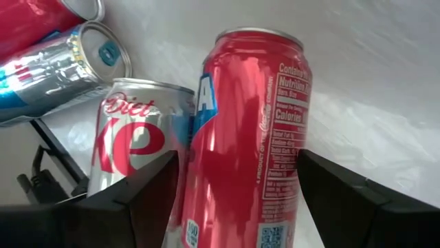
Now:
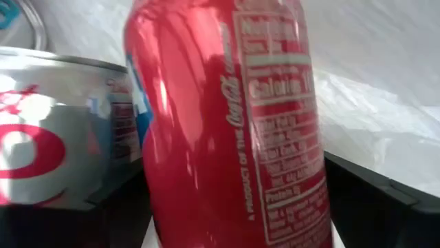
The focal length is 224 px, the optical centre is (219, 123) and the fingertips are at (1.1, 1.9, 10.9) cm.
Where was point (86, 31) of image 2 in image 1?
[158, 64]
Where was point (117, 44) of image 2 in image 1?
[181, 74]
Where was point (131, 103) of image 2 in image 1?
[198, 113]
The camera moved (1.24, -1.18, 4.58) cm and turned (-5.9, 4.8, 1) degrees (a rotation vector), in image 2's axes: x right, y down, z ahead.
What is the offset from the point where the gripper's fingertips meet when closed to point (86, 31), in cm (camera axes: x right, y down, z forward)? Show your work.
In image 1: (158, 64)
Lens distortion: small
Without the rotation = (158, 64) rotated by (5.9, -4.8, -1) degrees = (134, 38)
Disparity in x = 134 − 86 = 48 px
Pixels from centre = 134 − 219 = -85 px
Depth = (focal length × move right − pixels from centre × move ahead) ÷ disparity = (224 × 1.24 − (-85) × 4.58) ÷ 48 = (277.76 − (-389.3)) ÷ 48 = 667.06 ÷ 48 = 13.9 cm
Right of the camera ≈ -8.4 cm
Down from the camera ≈ -5.8 cm
Offset = (right, down, depth) − fingertips = (-8.4, -5.8, 13.9) − (1.1, 1.9, 10.9) = (-9.5, -7.7, 3.0) cm
If I closed now, would that point be between the fingertips? no
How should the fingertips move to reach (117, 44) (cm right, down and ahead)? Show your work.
In image 1: (181, 74)
Lens distortion: small
Without the rotation = (181, 74) rotated by (5.9, -4.8, -1) degrees = (159, 49)
Disparity in x = 159 − 117 = 42 px
Pixels from centre = 159 − 219 = -60 px
Depth = (focal length × move right − pixels from centre × move ahead) ÷ disparity = (224 × 1.24 − (-60) × 4.58) ÷ 42 = (277.76 − (-274.8)) ÷ 42 = 552.56 ÷ 42 = 13.2 cm
Right of the camera = (x − centre x) × depth ÷ focal length = (117 − 219) × 13.2 ÷ 224 = -6.0 cm
Down from the camera = (y − centre y) × depth ÷ focal length = (44 − 123) × 13.2 ÷ 224 = -4.7 cm
Offset = (right, down, depth) − fingertips = (-6.0, -4.7, 13.2) − (1.1, 1.9, 10.9) = (-7.1, -6.6, 2.3) cm
If I closed now, would that point be between the fingertips? no
